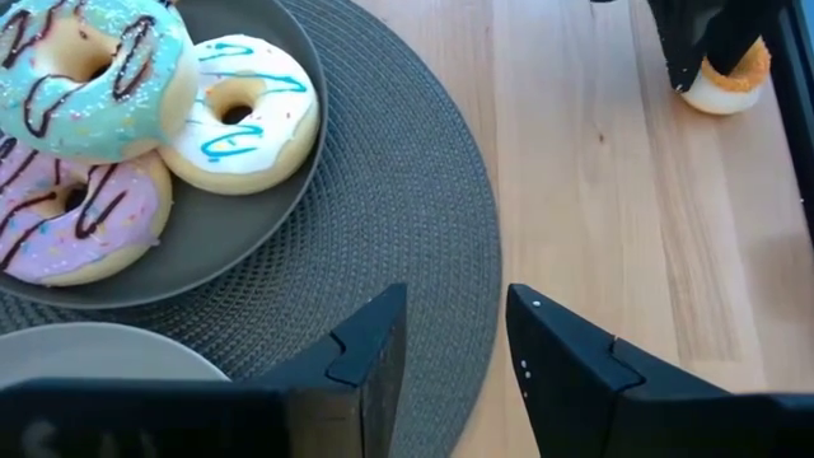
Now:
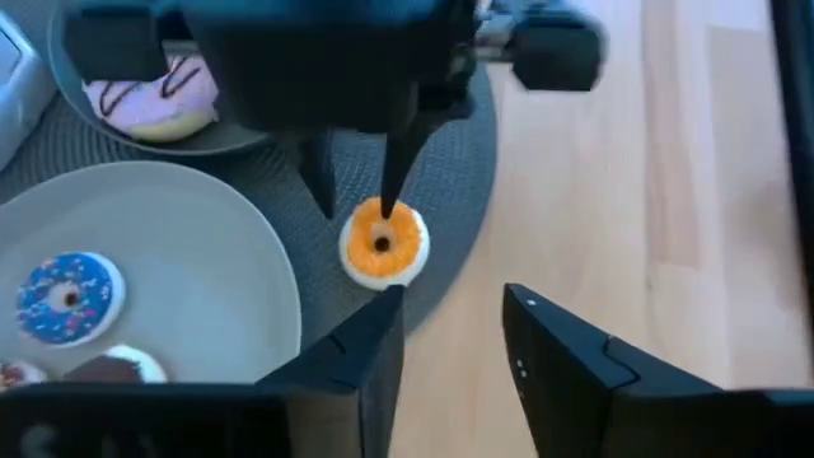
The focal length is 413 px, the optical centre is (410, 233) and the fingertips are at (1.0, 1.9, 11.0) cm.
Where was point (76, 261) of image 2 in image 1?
out of view
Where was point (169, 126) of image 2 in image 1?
[91, 270]
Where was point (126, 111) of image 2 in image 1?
[30, 260]
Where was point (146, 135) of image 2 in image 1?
[61, 282]
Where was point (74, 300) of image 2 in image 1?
out of view
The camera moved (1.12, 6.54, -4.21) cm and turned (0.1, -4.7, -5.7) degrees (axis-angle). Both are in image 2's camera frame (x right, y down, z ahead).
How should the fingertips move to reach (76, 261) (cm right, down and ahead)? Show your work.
In image 1: out of view, so can't triangulate
Depth ≈ 21.8 cm
Right of the camera ≈ -17.9 cm
Down from the camera ≈ 1.5 cm
Offset = (right, down, depth) - fingertips = (-17.9, 1.5, 21.8) - (1.0, 1.9, 11.0) = (-18.9, -0.4, 10.8) cm
Between the fingers? no
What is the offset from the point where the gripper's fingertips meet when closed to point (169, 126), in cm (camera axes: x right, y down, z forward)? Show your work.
In image 1: (91, 270)
Lens distortion: small
Without the rotation = (91, 270) rotated by (-0.1, 4.7, 5.7) degrees = (140, 240)
Shift in y = 240 - 126 = 114 px
Pixels from centre = 240 - 233 = 7 px
Depth = (focal length × move down - pixels from centre × move ahead) / shift = (413 × 6.54 - 7 × (-4.21)) / 114 = (2701.02 - (-29.47)) / 114 = 2730.49 / 114 = 24.0 cm
Right of the camera ≈ -14.2 cm
Down from the camera ≈ -6.3 cm
Offset = (right, down, depth) - fingertips = (-14.2, -6.3, 24.0) - (1.0, 1.9, 11.0) = (-15.2, -8.2, 13.0) cm
Between the fingers? no
